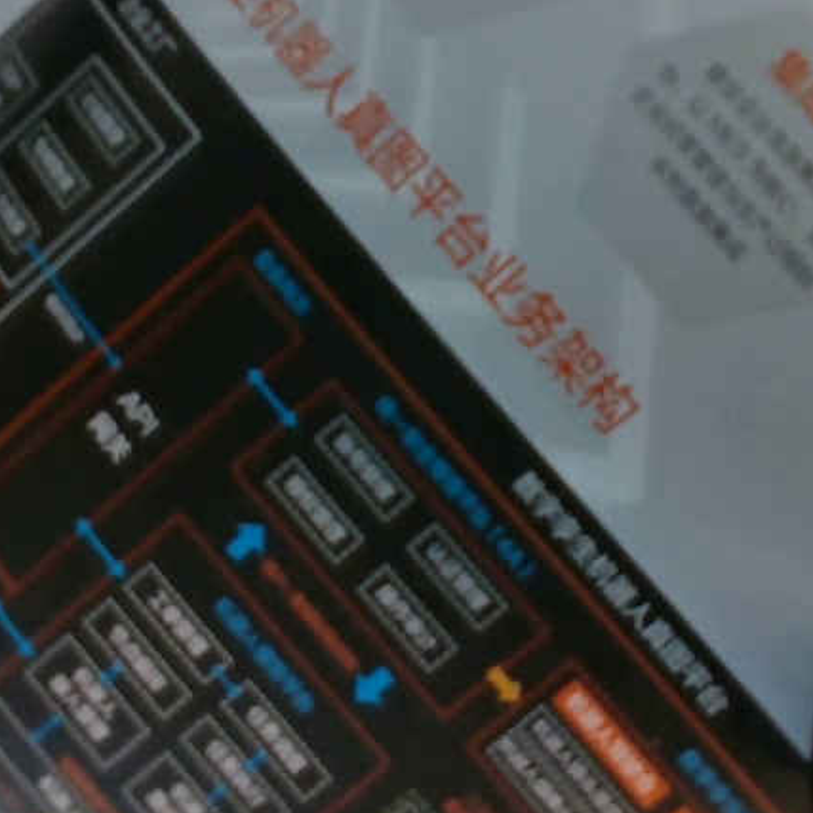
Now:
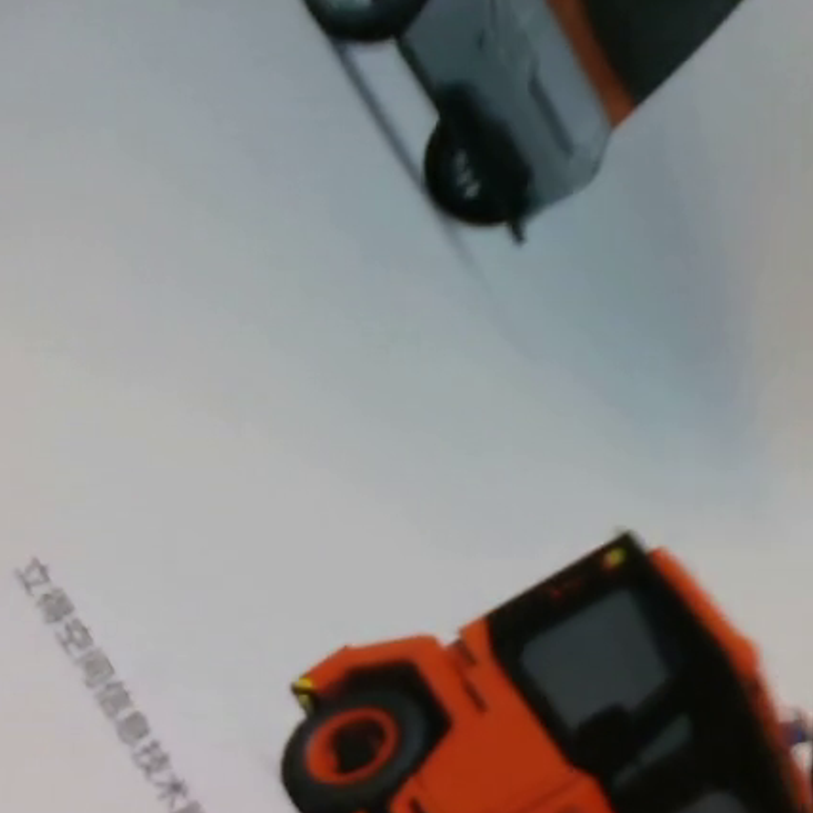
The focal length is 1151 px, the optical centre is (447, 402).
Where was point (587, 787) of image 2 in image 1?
out of view
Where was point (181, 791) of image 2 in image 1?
out of view
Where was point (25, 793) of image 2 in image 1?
out of view
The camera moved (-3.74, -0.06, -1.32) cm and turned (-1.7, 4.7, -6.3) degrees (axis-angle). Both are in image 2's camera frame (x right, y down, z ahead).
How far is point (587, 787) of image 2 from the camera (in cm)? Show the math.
Same point in image 1: out of view, so can't triangulate
Depth ≈ 15.7 cm
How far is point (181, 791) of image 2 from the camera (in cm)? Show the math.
Same point in image 1: out of view, so can't triangulate
Depth ≈ 16.4 cm
